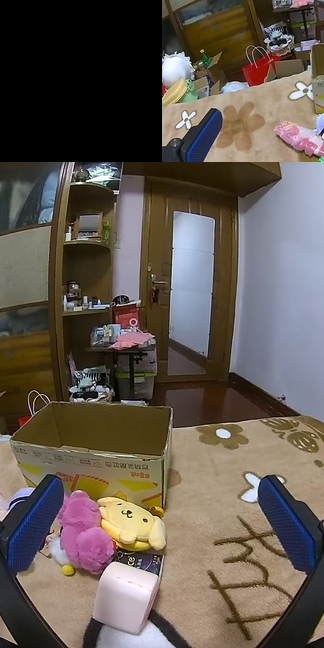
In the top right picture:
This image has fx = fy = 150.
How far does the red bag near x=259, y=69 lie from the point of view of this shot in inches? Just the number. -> 35
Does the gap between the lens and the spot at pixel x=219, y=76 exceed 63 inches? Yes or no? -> no
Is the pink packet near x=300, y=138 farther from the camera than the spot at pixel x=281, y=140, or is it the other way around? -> spot at pixel x=281, y=140
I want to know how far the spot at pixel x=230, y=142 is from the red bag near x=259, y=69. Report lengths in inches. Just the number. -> 23
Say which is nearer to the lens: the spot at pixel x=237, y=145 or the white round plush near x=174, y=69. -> spot at pixel x=237, y=145
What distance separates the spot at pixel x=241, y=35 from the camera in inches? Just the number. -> 54
